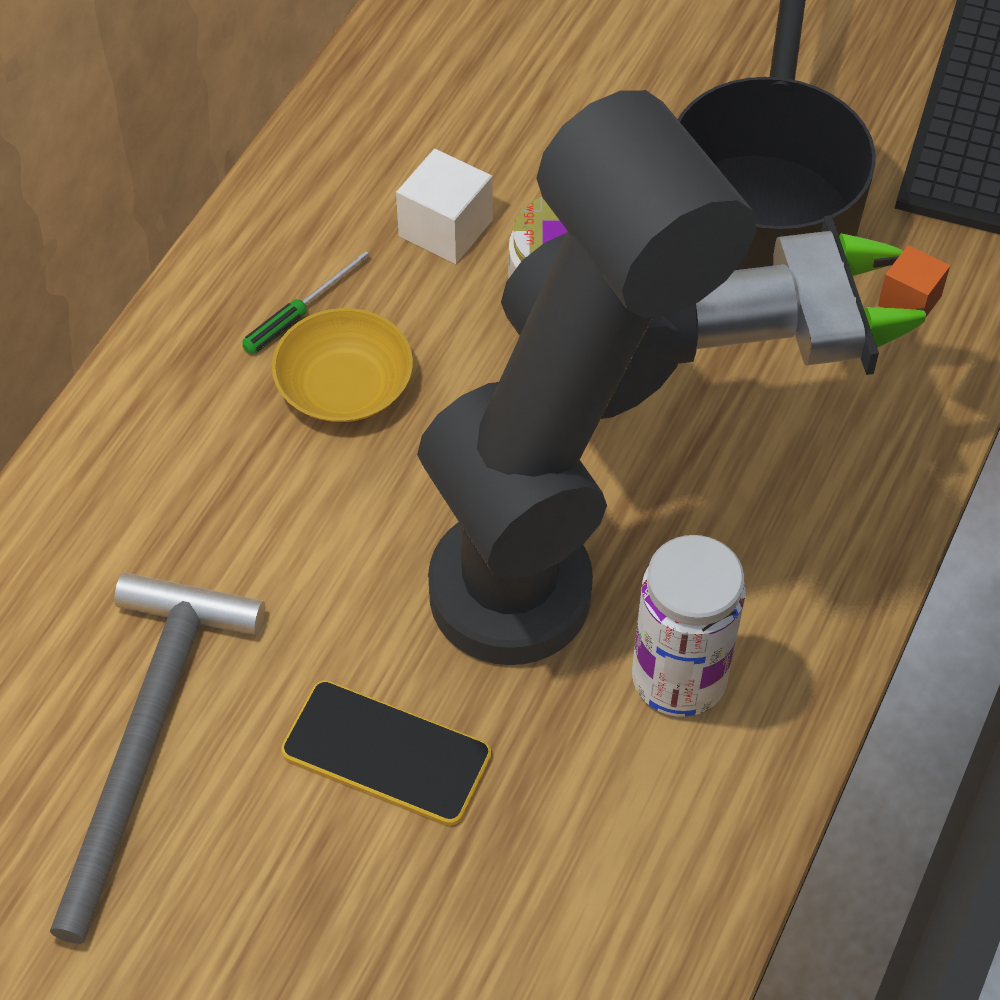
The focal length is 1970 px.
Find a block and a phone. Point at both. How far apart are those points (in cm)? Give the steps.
Block: pixel (914, 281), depth ≈ 143.7 cm
Phone: pixel (387, 752), depth ≈ 142.8 cm
Gap in the image plane ≈ 51.4 cm
Depth gap = 143.7 - 142.8 = 0.9 cm
Straight-line distance = √(gap in the image plane² + depth gap²) = √(51.4² + 0.9²) = 51.4 cm
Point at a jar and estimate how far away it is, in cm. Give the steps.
Pixel: (687, 625)
Edges: (638, 615), (736, 635)
Apparent span = √((736 - 638)² + (635 - 615)²) = 100 px
Actual span ≈ 6.9 cm
Depth = focal length · actual span / apparent span = 1970 · 6.9 / 100 = 135.9 cm
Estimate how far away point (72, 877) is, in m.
1.360
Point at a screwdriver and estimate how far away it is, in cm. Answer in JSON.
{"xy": [291, 313], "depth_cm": 164.1}
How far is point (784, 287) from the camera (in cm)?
142.3
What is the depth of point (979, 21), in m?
1.830
